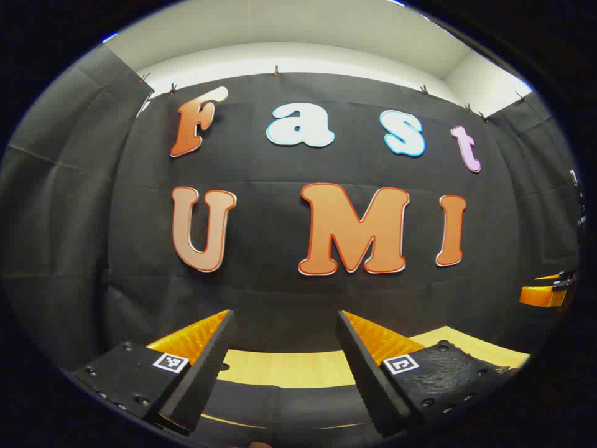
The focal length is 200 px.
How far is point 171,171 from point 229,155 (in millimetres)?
269

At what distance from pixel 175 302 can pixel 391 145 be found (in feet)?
3.509

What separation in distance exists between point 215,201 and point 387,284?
650 mm

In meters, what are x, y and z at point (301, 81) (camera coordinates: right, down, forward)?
(0.026, -0.666, 0.623)

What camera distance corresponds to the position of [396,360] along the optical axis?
6.0cm

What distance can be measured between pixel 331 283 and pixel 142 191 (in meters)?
0.805

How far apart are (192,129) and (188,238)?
486mm

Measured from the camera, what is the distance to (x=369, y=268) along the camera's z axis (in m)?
0.600

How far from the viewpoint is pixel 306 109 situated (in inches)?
24.14

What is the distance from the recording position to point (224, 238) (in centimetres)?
59.3

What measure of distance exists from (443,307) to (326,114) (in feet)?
3.213

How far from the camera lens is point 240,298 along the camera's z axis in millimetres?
619

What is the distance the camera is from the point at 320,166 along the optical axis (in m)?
0.608

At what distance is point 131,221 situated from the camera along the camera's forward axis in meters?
0.561

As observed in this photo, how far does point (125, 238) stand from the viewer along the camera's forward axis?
1.796ft

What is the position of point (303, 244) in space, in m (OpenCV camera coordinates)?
(0.017, 0.072, 0.605)

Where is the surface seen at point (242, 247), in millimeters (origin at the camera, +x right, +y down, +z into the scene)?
(-174, 83, 602)

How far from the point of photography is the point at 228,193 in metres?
0.590
